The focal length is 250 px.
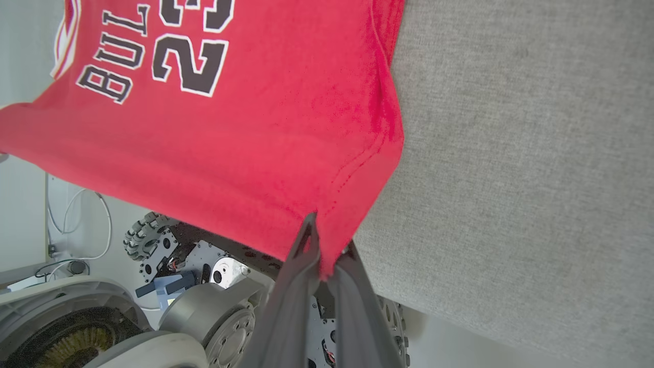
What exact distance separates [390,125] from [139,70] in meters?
0.194

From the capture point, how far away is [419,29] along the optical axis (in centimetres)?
12.9

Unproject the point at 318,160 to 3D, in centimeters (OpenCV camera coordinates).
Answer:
(-0.5, -1.2, 13.6)

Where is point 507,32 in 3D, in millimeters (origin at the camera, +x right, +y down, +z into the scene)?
(86, -72, 117)

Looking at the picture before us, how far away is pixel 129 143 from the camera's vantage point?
17.9 cm

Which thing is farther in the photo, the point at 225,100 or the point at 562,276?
the point at 225,100

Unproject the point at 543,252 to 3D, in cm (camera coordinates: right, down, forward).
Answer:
(10.5, 3.4, 12.0)

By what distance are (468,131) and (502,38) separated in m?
0.046

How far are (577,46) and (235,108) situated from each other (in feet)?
0.590

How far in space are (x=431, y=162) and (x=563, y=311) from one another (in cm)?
9.6

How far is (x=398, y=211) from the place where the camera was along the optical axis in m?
0.145

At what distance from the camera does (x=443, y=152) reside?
13.5cm

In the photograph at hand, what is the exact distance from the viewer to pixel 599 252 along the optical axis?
110 mm

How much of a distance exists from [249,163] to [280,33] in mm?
79

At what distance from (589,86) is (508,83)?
1.31 inches

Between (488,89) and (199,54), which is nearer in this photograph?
(488,89)

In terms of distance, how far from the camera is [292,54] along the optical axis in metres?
0.146

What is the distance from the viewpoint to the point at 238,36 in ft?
0.513

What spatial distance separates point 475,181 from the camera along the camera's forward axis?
132mm

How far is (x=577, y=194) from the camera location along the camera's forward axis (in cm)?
11.3
